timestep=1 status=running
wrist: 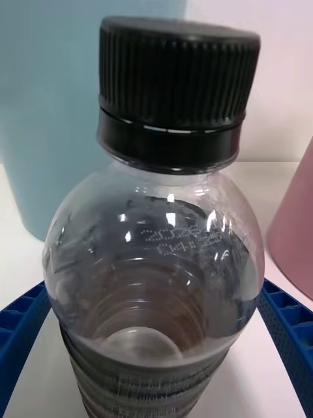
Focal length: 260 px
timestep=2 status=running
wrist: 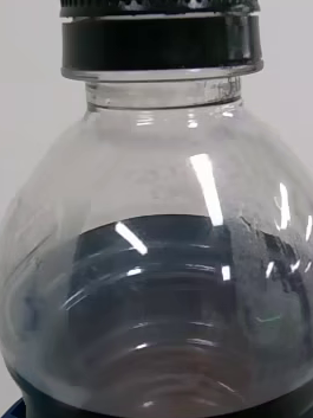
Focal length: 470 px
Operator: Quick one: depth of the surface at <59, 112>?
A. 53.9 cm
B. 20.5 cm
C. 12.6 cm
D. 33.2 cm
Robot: D
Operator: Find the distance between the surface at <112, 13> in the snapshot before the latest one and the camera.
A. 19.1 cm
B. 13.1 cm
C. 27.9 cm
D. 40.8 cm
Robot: B
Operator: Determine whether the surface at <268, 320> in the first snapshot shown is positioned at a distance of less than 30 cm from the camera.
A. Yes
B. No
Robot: A
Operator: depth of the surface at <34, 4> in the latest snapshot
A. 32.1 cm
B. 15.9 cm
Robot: A
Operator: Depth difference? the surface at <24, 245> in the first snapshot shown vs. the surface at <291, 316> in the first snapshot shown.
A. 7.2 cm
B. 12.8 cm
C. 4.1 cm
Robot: B
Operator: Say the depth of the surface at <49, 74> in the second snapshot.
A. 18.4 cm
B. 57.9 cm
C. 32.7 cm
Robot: C
